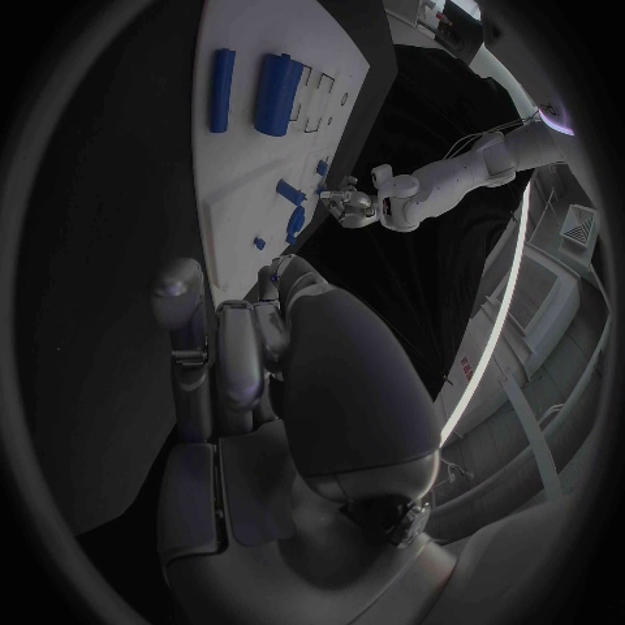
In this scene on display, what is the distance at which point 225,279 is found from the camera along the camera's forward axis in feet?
0.72

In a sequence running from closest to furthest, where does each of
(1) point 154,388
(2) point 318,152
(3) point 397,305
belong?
(1) point 154,388 < (2) point 318,152 < (3) point 397,305

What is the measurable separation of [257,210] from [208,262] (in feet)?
0.26

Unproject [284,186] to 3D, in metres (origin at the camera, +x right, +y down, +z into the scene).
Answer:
(-0.029, -0.132, 0.209)

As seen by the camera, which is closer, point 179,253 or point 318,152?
point 179,253

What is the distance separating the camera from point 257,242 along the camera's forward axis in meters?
0.24

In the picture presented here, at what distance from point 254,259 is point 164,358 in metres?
0.19

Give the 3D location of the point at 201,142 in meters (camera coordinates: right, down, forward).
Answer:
(-0.081, -0.105, 0.098)

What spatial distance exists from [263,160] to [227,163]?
5.7 cm

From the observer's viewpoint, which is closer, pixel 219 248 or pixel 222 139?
pixel 222 139

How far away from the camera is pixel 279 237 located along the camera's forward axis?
36.0 cm

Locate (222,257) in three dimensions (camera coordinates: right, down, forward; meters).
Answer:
(-0.099, -0.051, 0.188)

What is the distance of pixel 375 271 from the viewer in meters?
0.83

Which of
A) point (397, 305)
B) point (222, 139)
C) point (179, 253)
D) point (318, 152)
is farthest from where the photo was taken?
point (397, 305)

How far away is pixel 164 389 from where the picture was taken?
0.21 meters

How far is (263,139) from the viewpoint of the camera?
0.15 metres

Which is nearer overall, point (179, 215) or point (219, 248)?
point (179, 215)

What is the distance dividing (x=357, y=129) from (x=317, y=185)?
0.23m

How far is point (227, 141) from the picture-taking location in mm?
117

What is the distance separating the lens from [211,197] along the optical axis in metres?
0.14

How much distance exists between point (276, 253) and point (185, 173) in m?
0.29

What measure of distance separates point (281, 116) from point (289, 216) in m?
0.23

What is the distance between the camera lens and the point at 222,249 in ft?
0.59
